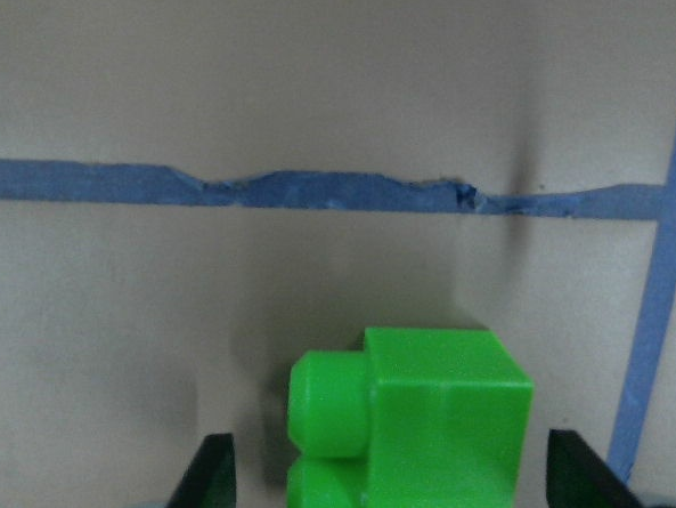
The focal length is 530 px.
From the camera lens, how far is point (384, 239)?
0.145 meters

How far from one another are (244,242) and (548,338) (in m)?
0.093

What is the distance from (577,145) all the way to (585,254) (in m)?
0.031

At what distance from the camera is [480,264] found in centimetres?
14.8

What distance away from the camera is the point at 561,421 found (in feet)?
0.539

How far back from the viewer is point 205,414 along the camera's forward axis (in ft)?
0.512

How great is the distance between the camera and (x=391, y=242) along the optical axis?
14.5 cm

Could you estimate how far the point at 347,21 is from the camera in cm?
12.9

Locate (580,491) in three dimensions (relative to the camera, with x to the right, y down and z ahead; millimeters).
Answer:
(57, 56, 123)

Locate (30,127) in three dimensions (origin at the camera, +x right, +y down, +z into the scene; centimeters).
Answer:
(-7.6, -3.1, 13.2)

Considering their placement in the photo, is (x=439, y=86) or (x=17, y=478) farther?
(x=17, y=478)

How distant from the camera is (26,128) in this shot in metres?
0.132

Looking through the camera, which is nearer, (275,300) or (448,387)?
(448,387)

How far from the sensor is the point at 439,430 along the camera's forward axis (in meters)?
0.123

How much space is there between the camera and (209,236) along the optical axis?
14.2cm

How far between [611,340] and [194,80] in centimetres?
13.9

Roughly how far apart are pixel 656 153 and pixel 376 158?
7.7 cm

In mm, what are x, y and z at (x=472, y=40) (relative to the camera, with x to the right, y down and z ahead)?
(34, -53, 132)

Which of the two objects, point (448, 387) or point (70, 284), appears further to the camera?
point (70, 284)

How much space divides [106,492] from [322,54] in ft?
0.465

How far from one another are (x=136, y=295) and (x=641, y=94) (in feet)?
0.476
